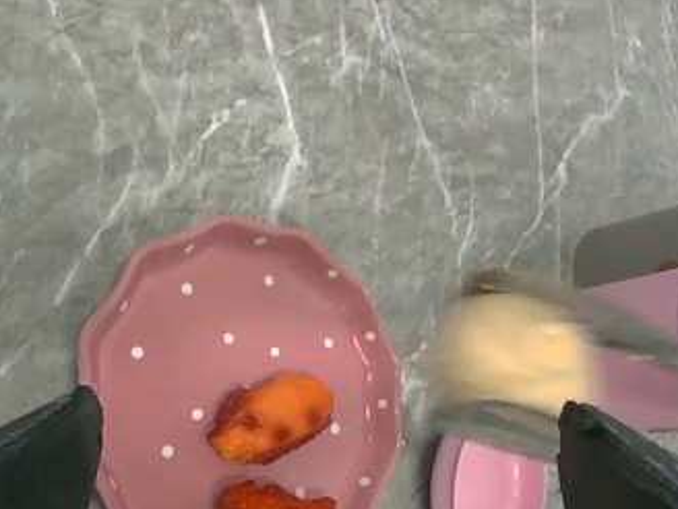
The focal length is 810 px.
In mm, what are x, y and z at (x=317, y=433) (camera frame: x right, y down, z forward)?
(-12, 98, 436)

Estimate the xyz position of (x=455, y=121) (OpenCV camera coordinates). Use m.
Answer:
(0.086, -0.096, 0.598)

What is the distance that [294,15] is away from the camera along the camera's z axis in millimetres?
526

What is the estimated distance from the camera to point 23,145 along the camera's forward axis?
1.317 ft

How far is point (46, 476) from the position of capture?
124mm

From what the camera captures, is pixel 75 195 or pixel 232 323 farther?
pixel 232 323

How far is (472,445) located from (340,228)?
0.550 feet

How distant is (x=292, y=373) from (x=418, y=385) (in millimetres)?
114

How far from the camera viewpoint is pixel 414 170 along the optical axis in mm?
562

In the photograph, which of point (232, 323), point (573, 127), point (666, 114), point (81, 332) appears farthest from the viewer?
point (666, 114)

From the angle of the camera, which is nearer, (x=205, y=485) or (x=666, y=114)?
(x=205, y=485)

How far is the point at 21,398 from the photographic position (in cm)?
37.4

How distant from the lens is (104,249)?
41.4 centimetres

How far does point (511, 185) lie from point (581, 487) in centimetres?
51.1

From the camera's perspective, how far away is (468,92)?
24.14 inches

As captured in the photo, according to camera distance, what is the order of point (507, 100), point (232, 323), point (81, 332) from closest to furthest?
point (81, 332) < point (232, 323) < point (507, 100)

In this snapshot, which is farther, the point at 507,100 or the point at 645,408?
the point at 507,100

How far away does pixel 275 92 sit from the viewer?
1.650ft

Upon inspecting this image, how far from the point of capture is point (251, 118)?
0.488m

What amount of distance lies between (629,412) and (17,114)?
15.94 inches

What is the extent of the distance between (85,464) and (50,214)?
28.4cm

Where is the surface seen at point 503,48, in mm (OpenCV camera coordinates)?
(130, -162, 651)

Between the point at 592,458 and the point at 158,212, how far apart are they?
13.63 inches
